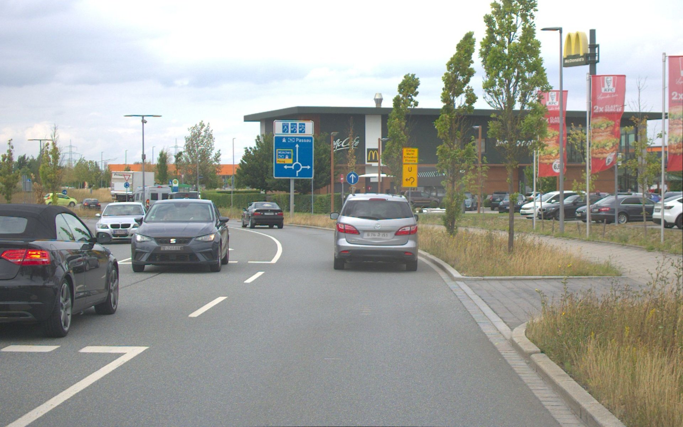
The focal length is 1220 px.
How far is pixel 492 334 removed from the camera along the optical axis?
549 inches

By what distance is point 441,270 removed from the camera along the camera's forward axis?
26056 mm

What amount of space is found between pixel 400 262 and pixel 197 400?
16.0 meters

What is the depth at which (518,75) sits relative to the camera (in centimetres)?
2631

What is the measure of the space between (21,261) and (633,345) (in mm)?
6152

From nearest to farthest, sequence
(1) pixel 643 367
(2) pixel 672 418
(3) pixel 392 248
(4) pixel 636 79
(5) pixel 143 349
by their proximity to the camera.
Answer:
(2) pixel 672 418 < (1) pixel 643 367 < (5) pixel 143 349 < (3) pixel 392 248 < (4) pixel 636 79

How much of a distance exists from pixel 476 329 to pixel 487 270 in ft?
33.7

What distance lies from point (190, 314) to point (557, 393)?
6.83 metres

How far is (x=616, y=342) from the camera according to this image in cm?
1181

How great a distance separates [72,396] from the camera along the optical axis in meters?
9.23

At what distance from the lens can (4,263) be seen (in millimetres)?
12224

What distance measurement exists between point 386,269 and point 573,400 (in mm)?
16883

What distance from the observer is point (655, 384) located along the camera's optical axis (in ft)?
27.3

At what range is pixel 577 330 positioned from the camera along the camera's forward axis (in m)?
11.7

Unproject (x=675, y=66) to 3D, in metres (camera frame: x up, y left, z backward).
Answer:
(4.86, -11.50, -41.64)

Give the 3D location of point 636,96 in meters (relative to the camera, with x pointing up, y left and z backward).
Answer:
(4.51, -11.93, -48.97)

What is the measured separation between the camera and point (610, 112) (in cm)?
4916

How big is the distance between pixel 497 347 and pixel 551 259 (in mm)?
12874

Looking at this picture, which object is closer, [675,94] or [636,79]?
[675,94]

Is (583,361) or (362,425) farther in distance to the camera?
(583,361)

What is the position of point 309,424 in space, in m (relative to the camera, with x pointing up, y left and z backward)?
(-1.44, 0.20, -8.18)

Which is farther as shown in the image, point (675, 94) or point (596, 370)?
point (675, 94)

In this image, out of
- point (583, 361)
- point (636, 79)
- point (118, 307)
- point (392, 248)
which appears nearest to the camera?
point (583, 361)
